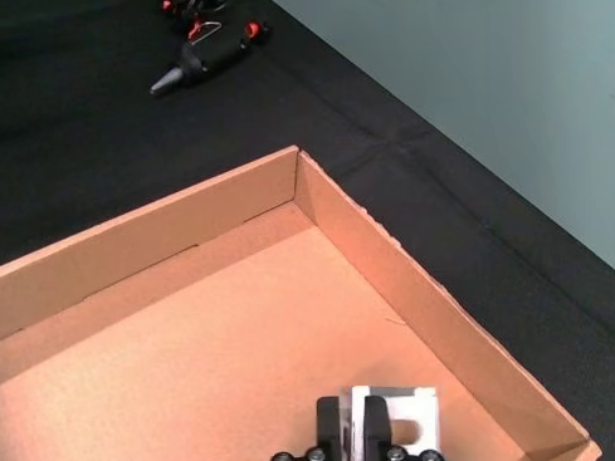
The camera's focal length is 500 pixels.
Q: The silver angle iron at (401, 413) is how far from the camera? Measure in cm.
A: Around 16.0 centimetres
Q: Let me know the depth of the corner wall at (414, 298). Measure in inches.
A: Around 9.6 inches
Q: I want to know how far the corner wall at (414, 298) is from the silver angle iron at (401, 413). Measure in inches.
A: Around 3.5 inches
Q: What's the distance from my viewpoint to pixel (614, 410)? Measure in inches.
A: Around 9.4 inches
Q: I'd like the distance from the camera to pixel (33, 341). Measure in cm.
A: Around 23.0 centimetres
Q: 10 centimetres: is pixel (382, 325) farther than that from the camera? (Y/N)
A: Y
